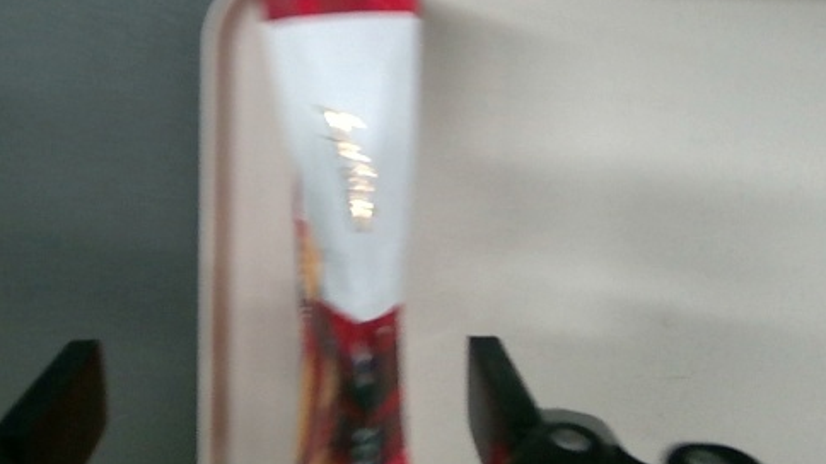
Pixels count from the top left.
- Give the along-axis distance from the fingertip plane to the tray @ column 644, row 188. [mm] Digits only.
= 105
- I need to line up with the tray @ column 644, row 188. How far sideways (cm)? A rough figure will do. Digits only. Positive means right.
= 14
